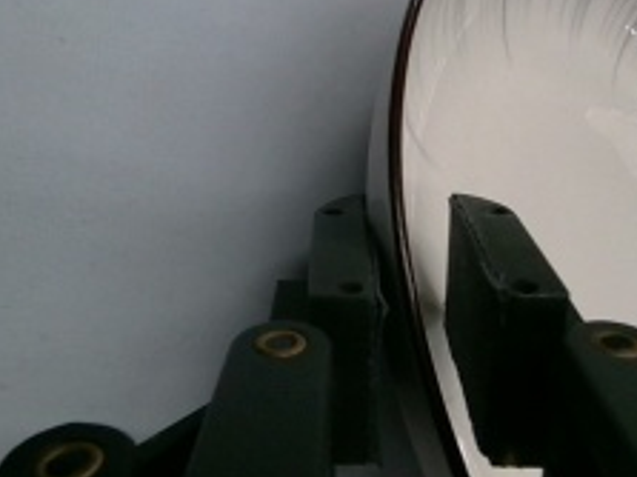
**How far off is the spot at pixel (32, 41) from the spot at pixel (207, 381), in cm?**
approx 5.9 centimetres

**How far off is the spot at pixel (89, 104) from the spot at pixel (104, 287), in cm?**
approx 3.0 centimetres

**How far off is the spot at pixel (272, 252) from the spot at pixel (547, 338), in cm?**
approx 5.2 centimetres

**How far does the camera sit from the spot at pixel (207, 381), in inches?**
Roughly 3.8 inches from the viewpoint.

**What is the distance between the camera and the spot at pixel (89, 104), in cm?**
That's 10.0 centimetres.

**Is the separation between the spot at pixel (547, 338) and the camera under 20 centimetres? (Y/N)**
Y

